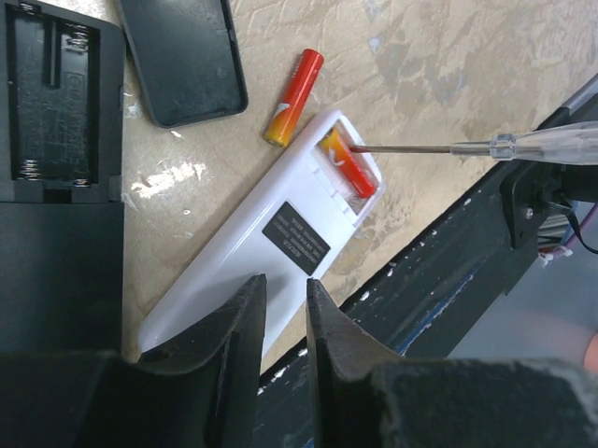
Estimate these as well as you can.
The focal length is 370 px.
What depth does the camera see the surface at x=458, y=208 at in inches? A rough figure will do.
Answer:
10
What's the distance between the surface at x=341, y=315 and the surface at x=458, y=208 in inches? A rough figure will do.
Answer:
8
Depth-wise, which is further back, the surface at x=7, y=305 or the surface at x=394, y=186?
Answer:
surface at x=394, y=186
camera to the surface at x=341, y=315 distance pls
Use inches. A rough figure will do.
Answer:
4
